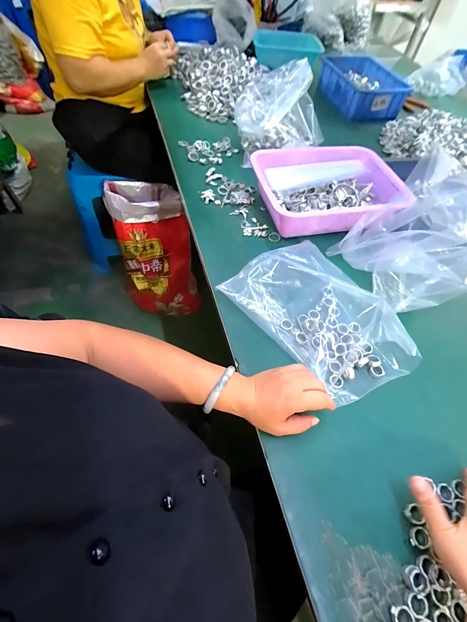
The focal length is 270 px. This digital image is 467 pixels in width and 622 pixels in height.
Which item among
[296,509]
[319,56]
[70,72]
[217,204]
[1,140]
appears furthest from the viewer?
[1,140]

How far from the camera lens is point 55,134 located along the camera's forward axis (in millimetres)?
1968

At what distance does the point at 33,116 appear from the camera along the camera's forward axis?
2041 mm

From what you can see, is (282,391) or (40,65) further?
(40,65)

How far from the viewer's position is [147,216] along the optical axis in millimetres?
960

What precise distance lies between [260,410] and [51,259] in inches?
59.02

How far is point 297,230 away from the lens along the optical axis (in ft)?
1.76

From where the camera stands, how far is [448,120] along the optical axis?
886 mm

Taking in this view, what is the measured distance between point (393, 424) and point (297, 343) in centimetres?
17.6

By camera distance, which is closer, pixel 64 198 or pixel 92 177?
pixel 92 177

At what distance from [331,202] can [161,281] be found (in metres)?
0.75

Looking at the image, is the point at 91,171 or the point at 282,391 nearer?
the point at 282,391

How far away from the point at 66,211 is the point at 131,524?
1678 mm

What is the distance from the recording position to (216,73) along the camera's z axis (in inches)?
33.07

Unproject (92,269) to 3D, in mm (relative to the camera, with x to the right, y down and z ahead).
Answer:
(-704, -205, 1379)

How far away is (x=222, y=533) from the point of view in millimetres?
198

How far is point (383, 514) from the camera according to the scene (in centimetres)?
30.6

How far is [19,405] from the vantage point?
175 millimetres

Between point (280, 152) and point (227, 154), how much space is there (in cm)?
17.7

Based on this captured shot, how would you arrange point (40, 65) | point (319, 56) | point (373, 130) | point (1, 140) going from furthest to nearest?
point (40, 65) → point (1, 140) → point (319, 56) → point (373, 130)

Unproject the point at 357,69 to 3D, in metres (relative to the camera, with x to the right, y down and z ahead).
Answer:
(0.470, -0.908, 1.029)

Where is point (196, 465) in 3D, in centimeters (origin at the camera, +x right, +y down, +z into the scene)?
(-3.1, 13.0, 22.2)

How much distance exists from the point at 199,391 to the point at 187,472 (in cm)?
12.7
